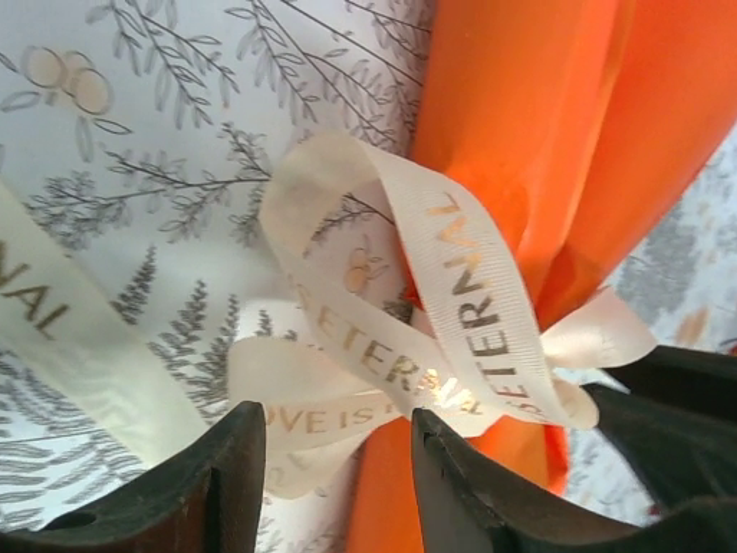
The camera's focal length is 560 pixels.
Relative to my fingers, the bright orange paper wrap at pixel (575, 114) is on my right.
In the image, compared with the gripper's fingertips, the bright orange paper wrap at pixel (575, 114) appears higher.
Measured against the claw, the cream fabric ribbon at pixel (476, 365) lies right.
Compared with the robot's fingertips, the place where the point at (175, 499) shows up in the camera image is lower.
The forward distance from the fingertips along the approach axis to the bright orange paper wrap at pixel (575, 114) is 75mm.
